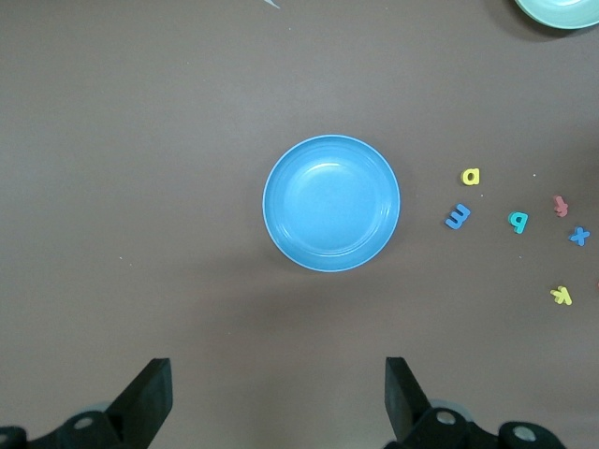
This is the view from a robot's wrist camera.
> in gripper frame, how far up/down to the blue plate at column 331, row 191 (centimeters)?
You'd move 8.4 centimeters up.
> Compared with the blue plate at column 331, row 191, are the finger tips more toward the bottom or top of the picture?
The finger tips are closer to the bottom edge than the blue plate at column 331, row 191.
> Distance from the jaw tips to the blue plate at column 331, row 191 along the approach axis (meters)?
0.379 meters or so.
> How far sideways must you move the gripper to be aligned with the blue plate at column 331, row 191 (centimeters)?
Approximately 5.3 centimeters right.
